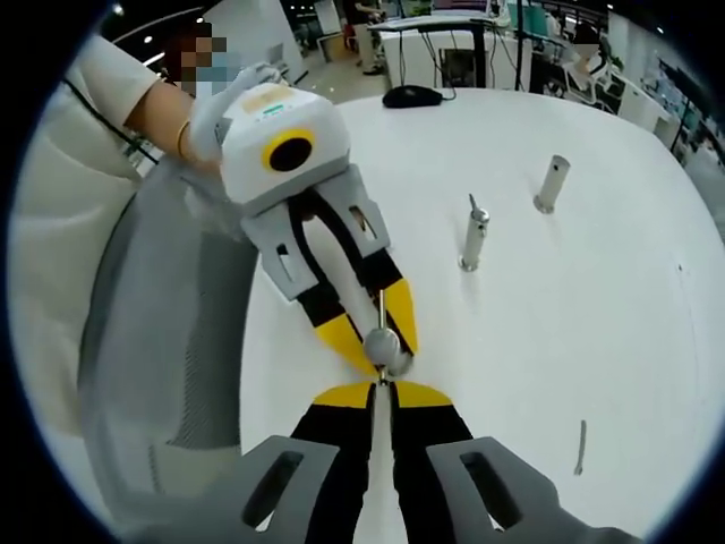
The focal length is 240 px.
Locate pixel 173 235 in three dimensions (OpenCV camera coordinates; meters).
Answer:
(-0.222, -0.046, 0.194)

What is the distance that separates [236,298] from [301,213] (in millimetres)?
161

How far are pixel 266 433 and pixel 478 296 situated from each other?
21.7cm

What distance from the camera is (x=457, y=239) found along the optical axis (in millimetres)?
210

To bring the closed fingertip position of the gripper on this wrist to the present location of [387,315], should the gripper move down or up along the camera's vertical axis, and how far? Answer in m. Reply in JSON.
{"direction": "up", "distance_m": 0.038}

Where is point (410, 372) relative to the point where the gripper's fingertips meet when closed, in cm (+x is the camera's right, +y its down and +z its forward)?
(2.3, 0.9, 4.2)

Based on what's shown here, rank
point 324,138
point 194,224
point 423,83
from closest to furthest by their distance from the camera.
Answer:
point 324,138 < point 194,224 < point 423,83

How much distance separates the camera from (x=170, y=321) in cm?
18.1

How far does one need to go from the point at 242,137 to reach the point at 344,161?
0.227 feet

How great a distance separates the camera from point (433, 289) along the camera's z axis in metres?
0.19

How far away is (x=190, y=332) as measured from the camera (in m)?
0.20

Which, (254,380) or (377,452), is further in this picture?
(254,380)

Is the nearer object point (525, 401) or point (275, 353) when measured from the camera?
point (525, 401)

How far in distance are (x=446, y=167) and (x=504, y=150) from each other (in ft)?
0.32

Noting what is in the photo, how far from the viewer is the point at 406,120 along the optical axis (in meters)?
0.33

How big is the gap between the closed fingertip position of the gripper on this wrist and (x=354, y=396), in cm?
4.1

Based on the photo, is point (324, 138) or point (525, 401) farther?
point (525, 401)

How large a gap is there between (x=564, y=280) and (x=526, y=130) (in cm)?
26.9

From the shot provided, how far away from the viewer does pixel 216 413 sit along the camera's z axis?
20.1 cm

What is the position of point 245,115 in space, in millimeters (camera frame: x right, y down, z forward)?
(-60, -75, 80)

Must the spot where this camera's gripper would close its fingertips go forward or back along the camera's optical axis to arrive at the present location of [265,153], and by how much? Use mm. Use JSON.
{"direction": "back", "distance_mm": 34}

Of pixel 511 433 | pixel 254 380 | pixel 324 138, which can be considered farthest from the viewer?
pixel 254 380

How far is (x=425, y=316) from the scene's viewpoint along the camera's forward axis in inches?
7.28

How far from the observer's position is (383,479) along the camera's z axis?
13.1 cm

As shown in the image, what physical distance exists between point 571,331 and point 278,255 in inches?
9.14

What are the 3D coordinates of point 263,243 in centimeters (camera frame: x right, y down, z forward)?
(-6.8, -2.0, 13.4)

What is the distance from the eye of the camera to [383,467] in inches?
5.36
